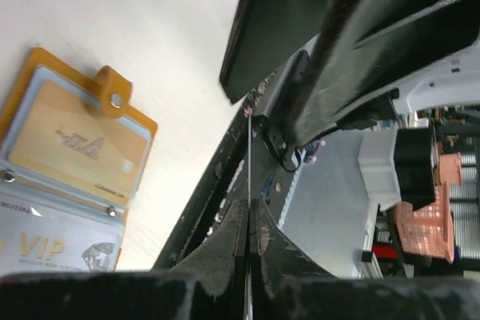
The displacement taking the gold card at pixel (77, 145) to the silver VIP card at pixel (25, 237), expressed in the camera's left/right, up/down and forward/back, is 15mm to the left, 53mm down and 27mm back.
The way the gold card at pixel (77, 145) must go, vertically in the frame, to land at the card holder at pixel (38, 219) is down.
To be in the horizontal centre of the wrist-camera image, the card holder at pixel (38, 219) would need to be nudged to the right.
